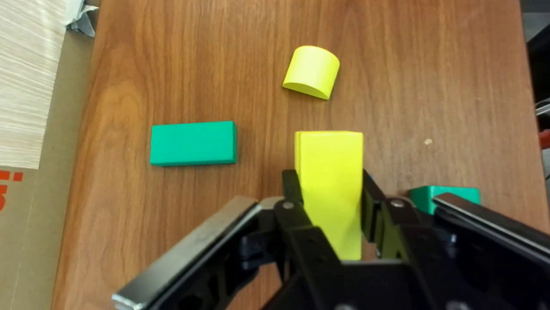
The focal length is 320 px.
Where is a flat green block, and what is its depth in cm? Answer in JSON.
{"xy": [193, 144], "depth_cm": 21.9}
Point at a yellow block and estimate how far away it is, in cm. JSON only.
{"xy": [331, 191], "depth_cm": 15.2}
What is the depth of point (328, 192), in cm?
15.2
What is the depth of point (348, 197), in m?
0.153
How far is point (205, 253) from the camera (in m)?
0.094
